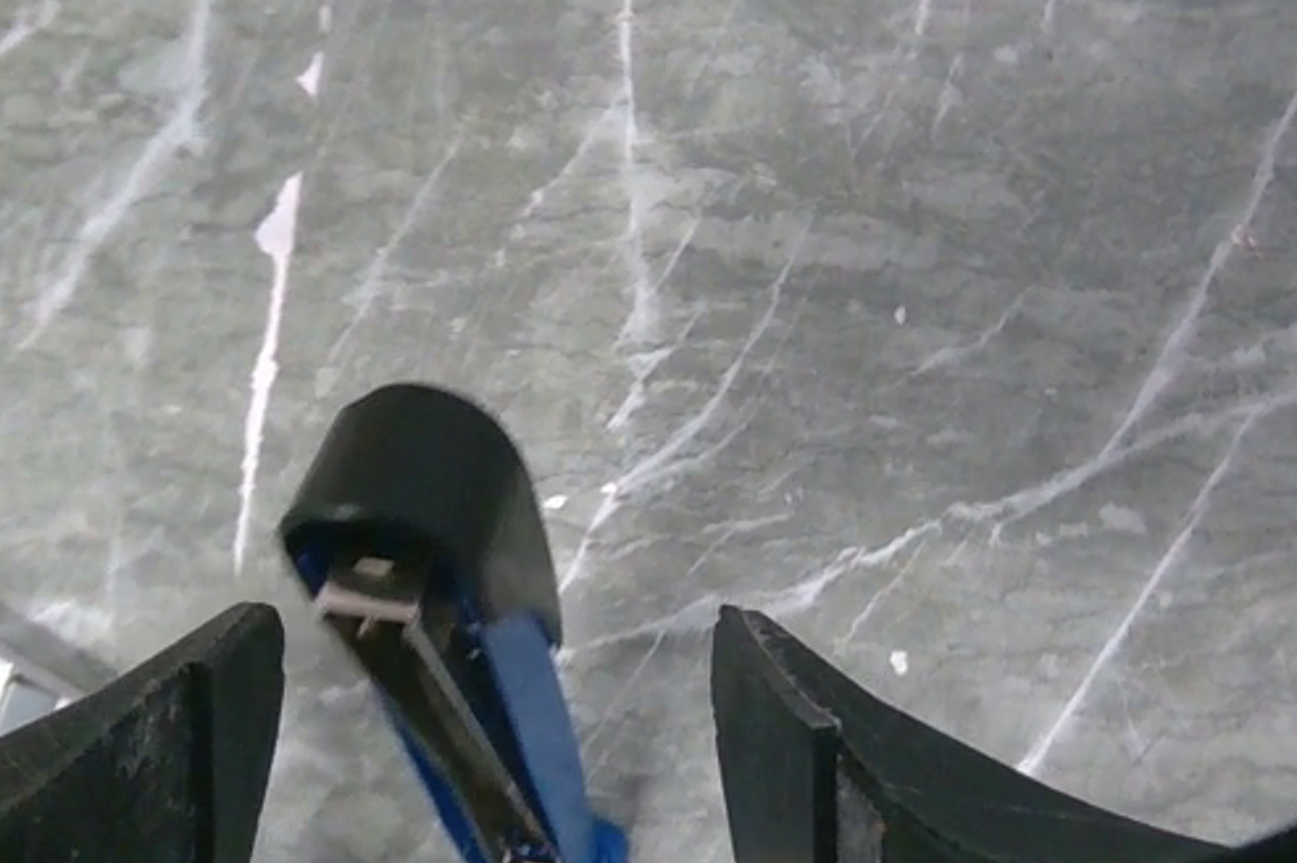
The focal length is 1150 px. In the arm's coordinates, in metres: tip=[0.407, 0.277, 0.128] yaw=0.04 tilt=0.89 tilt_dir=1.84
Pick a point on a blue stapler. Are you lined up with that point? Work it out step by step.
Blue stapler: pixel (414, 535)
Spot straight below the gripper: (495, 634)
Offset right in the picture ≈ -0.004 m
Offset up in the picture ≈ 0.014 m
Picture right, in the arm's axes = (cos(yaw), sin(yaw)) = (cos(0.04), sin(0.04)) = (0.999, 0.040)
Picture up, in the arm's axes = (-sin(yaw), cos(yaw)) = (-0.040, 0.999)
Move = offset right × picture right + offset up × picture up = -0.004 × (0.999, 0.040) + 0.014 × (-0.040, 0.999) = (-0.005, 0.014) m
Goal = tip + move = (0.407, 0.277) + (-0.005, 0.014) = (0.402, 0.291) m
Length of the move = √((-0.005)² + 0.014²) = 0.015 m
Lined up (within 0.02 m)? 0.015 < 0.02, so yes
